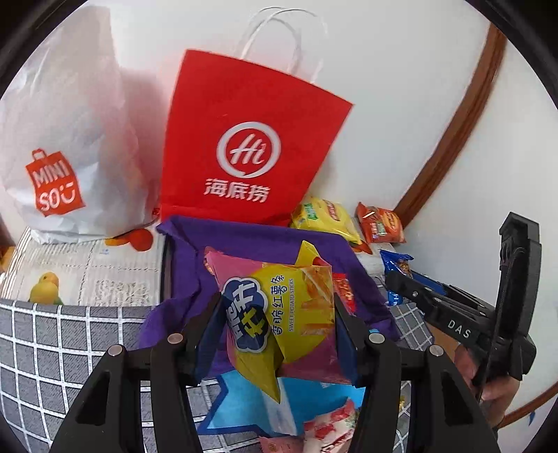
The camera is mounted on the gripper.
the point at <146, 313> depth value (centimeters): 20.8
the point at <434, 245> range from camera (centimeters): 54.7
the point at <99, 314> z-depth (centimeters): 17.1
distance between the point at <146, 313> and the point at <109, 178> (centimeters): 17.0
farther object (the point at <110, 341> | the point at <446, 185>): point at <446, 185>
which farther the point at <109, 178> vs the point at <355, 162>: point at <355, 162>
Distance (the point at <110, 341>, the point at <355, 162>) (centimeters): 56.5
